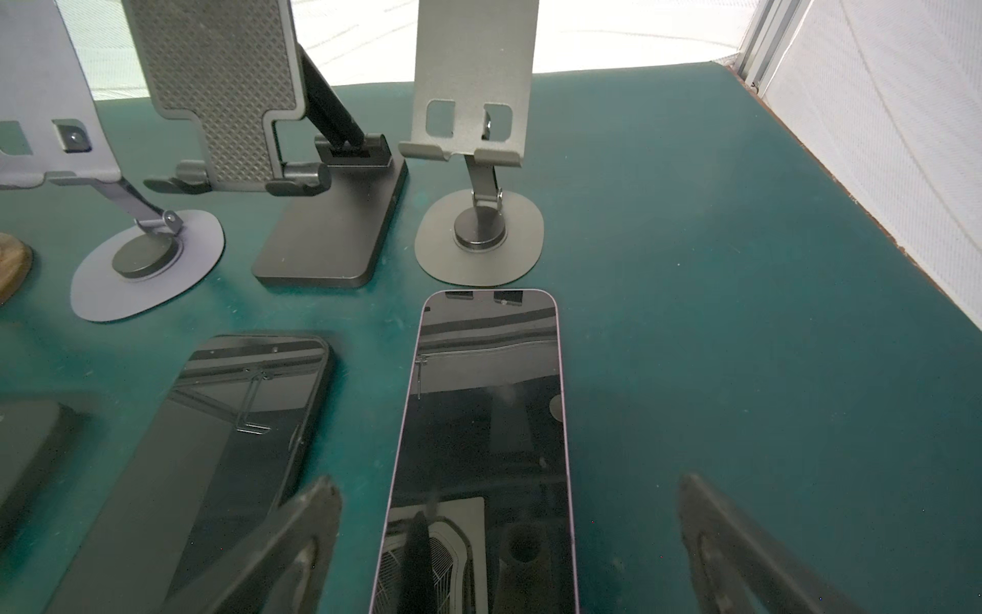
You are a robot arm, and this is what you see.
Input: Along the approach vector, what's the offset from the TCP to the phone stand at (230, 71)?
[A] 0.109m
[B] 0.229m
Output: [A] 0.109m
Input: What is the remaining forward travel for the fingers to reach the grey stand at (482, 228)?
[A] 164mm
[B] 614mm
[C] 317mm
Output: [A] 164mm
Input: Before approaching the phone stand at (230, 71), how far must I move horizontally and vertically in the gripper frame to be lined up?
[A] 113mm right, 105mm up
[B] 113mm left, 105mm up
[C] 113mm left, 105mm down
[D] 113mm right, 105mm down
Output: [B] 113mm left, 105mm up
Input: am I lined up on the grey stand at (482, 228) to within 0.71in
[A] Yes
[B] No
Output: [B] No
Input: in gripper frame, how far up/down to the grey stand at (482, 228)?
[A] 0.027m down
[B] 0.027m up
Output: [B] 0.027m up
